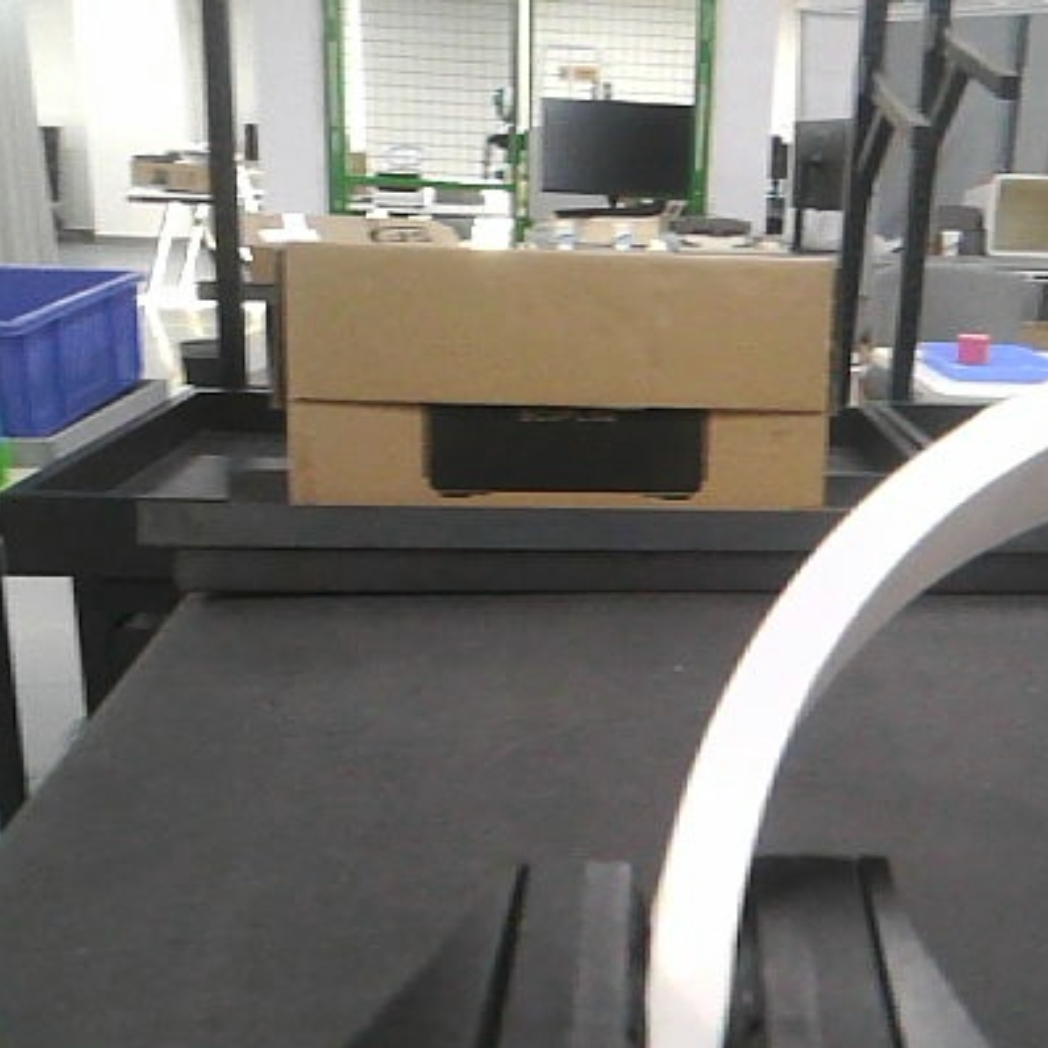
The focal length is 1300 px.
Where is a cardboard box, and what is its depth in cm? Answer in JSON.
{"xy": [546, 348], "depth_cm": 111.5}
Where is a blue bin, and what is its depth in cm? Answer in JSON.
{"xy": [38, 343], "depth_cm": 176.0}
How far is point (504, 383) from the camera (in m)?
1.119
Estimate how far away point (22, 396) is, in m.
1.724
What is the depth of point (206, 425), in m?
2.094
